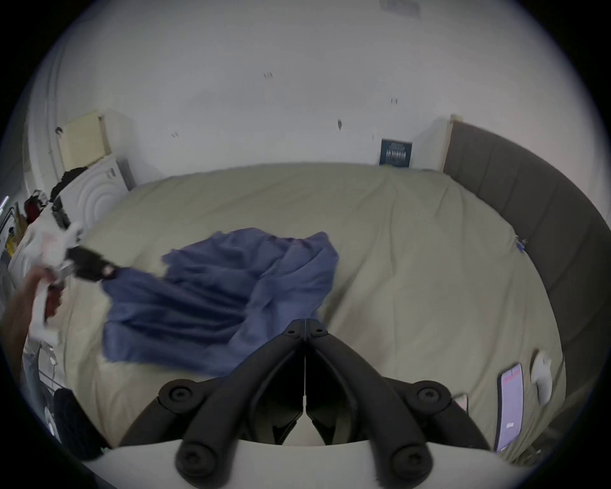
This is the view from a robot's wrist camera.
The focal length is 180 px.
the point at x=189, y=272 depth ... 28.4 cm
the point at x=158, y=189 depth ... 76.2 cm
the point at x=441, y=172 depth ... 68.9 cm
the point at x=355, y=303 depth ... 26.6 cm
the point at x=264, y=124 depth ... 76.6 cm
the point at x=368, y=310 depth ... 25.6 cm
